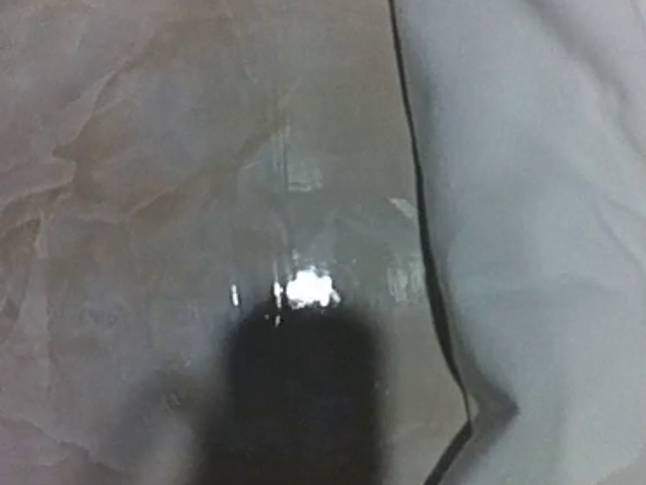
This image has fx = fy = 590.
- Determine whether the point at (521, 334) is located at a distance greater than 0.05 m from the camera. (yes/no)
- yes
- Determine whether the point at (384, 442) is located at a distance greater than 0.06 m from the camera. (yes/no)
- yes
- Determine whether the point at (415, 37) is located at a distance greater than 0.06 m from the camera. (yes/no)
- yes
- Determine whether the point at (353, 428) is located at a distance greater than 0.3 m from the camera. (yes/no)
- no
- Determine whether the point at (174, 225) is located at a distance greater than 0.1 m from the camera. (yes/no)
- yes
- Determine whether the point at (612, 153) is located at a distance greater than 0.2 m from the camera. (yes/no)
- no
